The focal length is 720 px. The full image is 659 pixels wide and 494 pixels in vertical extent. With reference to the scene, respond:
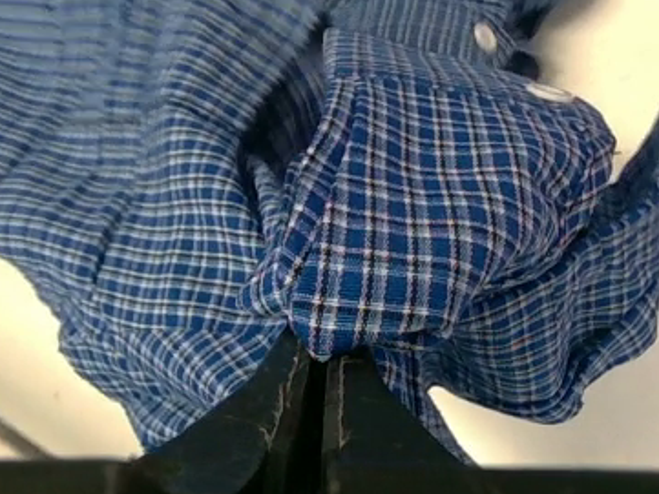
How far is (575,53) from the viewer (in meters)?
0.36

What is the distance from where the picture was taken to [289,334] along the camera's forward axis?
129mm

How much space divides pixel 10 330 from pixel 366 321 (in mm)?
497

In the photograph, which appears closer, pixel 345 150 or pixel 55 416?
pixel 345 150

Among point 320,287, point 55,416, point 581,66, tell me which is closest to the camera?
point 320,287

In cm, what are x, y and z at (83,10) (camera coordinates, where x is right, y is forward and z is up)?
(-9.2, 26.9, 8.9)

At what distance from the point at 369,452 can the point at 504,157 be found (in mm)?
85

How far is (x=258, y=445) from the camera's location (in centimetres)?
8.2

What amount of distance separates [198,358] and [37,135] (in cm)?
12.7

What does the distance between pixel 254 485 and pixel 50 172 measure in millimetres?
214

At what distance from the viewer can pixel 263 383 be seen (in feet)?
0.34

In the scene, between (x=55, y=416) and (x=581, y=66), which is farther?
(x=55, y=416)

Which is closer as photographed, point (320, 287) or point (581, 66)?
point (320, 287)

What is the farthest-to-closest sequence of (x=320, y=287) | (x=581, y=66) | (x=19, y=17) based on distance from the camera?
(x=581, y=66)
(x=19, y=17)
(x=320, y=287)

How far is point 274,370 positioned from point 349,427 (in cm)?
2.5

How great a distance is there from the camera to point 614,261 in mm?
180

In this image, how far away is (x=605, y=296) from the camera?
188 millimetres

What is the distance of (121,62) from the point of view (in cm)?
25.6

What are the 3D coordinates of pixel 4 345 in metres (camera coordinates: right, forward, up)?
(-0.249, 0.555, -0.076)

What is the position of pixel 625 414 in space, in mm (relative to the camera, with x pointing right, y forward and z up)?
(153, 365, -87)

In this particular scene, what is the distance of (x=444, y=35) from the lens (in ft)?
1.04

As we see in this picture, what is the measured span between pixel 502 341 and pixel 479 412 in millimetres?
239

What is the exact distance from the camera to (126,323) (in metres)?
0.20
